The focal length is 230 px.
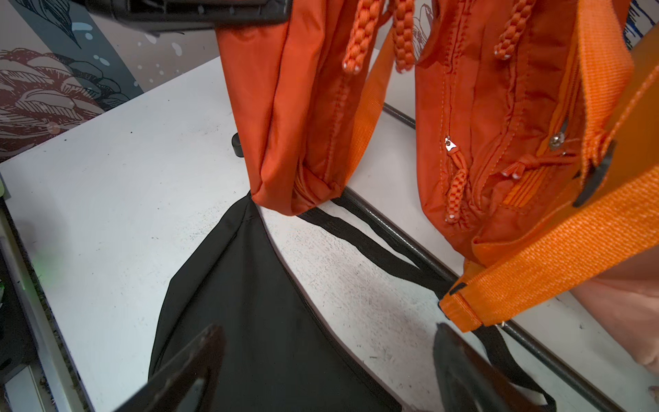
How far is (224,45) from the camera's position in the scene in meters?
0.130

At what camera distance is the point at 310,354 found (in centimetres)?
23.4

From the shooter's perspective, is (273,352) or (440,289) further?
(440,289)

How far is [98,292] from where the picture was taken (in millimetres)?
273

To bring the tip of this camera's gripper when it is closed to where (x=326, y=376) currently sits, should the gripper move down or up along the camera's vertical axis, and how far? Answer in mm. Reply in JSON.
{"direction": "down", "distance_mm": 106}

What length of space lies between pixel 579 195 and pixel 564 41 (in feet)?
0.405

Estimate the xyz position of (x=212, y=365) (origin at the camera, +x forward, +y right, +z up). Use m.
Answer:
(0.087, -0.043, -0.057)

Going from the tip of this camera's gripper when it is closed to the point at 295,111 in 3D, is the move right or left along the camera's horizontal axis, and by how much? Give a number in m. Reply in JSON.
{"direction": "left", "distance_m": 0.020}

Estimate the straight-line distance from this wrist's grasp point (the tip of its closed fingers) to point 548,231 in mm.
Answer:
122

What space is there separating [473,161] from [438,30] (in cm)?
12.4

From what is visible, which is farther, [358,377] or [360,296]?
[360,296]

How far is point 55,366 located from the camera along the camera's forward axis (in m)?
0.235

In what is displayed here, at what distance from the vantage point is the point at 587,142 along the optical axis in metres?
0.112

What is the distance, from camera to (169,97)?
467 millimetres

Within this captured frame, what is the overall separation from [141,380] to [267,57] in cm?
30.2

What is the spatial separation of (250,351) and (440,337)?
212 millimetres

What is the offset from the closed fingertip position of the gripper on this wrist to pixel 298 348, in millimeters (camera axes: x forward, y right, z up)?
(141, -30, -88)

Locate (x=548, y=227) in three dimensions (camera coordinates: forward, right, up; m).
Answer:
(0.125, 0.120, -0.012)

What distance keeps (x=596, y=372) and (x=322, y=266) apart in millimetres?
295

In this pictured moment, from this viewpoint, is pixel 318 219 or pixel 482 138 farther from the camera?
pixel 318 219

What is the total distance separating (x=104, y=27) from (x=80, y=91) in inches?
4.92

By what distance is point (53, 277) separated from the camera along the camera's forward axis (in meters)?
0.282

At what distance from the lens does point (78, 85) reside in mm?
452

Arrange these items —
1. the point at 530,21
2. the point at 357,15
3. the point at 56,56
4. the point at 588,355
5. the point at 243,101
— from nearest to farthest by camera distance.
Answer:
the point at 357,15 < the point at 243,101 < the point at 530,21 < the point at 588,355 < the point at 56,56

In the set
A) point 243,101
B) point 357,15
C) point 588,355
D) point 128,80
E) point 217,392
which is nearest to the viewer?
point 357,15

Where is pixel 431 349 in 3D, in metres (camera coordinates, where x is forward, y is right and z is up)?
(0.243, 0.109, -0.143)

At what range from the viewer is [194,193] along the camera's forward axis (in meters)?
0.346
